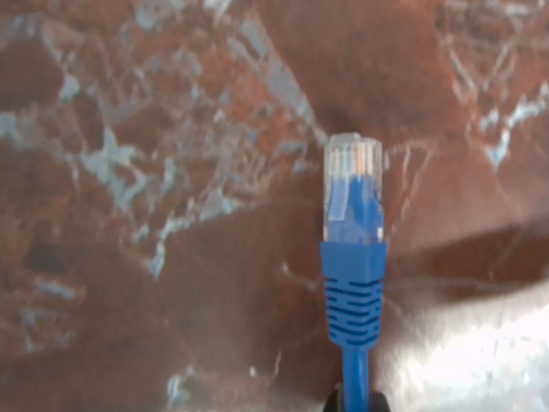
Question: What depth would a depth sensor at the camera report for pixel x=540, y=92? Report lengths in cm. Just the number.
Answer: 7.1

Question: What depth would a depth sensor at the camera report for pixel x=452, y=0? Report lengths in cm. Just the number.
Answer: 7.2

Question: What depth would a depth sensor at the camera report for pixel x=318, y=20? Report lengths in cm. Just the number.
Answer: 7.9

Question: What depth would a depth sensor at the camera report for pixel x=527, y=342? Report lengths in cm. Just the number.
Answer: 8.2

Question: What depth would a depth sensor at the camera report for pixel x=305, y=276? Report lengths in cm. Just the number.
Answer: 9.1

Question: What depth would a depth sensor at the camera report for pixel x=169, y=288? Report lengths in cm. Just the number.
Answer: 9.8

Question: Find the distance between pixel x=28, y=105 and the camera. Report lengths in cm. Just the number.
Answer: 9.5

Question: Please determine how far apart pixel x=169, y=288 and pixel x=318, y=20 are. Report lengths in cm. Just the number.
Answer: 7.2

